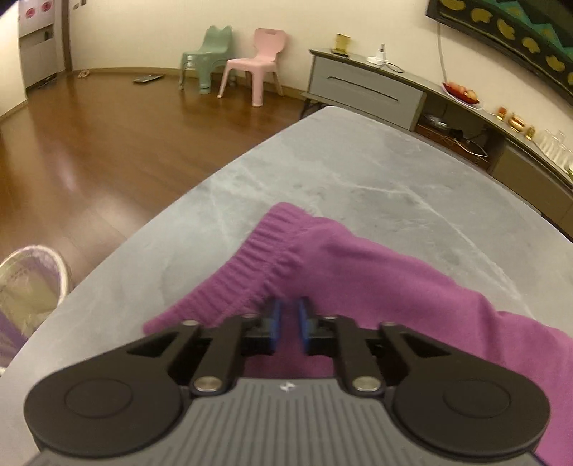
- point 446,127 to point 404,250 depth separation: 89.8 centimetres
- point 131,86 to point 326,137 depth separation: 141.2 centimetres
- point 252,66 to point 505,243 depth separation: 111.5 centimetres
- depth to point 340,63: 109.9 centimetres
- dist point 252,66 to point 505,243: 162.4 centimetres
- 3D distance between point 326,137 and point 404,250: 20.0 centimetres
